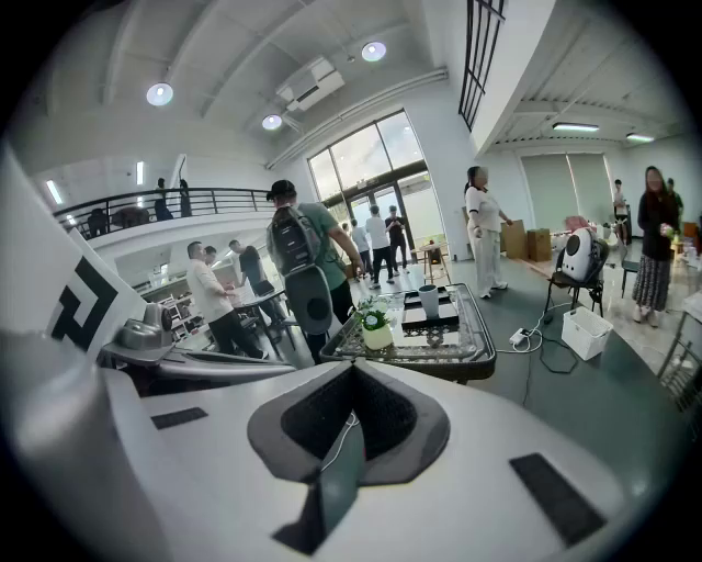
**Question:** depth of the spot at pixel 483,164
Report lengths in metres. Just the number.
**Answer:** 2.80

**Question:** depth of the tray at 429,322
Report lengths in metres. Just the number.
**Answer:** 0.59

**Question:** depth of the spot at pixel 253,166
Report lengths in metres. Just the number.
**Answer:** 4.21

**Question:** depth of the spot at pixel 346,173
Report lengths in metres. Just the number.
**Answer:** 4.55

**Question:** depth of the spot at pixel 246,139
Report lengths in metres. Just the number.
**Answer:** 3.85

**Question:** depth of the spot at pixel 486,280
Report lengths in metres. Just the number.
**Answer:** 1.84

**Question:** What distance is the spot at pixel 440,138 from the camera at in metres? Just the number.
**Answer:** 3.05

